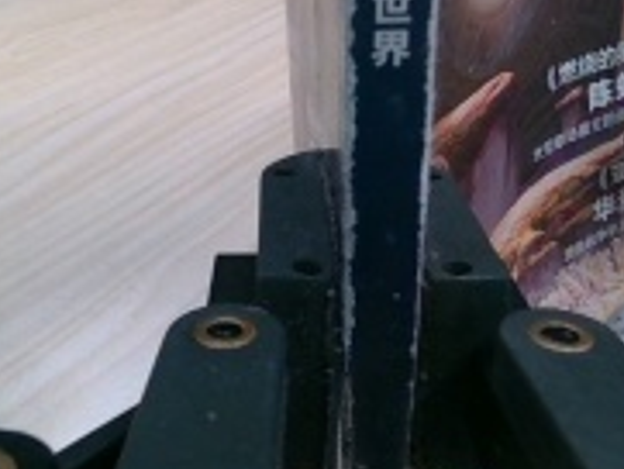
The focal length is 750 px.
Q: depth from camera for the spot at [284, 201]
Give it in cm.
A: About 9.8 cm
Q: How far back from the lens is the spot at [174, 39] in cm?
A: About 39.6 cm
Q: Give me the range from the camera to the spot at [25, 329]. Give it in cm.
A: About 25.3 cm
